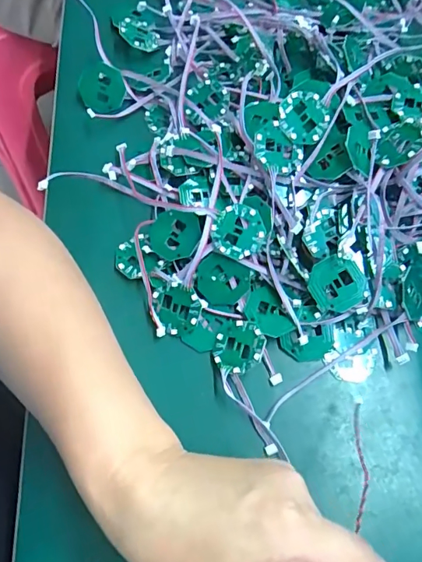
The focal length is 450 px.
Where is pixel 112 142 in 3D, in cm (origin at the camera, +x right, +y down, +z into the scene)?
(-7.4, -10.4, 33.7)

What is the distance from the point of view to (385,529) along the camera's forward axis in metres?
0.26

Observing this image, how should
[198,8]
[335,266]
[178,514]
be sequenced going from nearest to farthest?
[178,514]
[335,266]
[198,8]

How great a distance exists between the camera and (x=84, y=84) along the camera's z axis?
1.160 feet

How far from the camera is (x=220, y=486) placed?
18.8 centimetres

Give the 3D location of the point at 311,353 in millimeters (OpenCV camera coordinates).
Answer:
(65, 47, 290)

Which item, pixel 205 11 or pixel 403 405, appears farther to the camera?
pixel 205 11

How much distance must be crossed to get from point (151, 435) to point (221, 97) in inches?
9.77

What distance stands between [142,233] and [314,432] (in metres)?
0.17

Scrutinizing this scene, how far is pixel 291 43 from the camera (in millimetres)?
345

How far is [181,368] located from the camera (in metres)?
0.29

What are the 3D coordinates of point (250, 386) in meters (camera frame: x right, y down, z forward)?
(0.025, 0.068, 0.287)

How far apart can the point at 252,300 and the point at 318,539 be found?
14.9 cm

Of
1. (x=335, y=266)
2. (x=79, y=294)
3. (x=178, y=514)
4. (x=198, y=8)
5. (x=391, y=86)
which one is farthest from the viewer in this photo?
(x=198, y=8)

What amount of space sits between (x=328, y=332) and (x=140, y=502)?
0.526 ft

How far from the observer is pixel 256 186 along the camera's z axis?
1.004ft

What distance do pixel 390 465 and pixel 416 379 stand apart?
5.7 cm

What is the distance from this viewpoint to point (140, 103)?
1.154 ft

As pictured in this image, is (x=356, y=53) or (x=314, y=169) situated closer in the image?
(x=314, y=169)

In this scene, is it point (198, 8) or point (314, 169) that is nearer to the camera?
point (314, 169)

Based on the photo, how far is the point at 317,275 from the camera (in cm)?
28.5

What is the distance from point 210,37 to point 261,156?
0.488 feet

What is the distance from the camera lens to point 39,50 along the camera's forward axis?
709mm
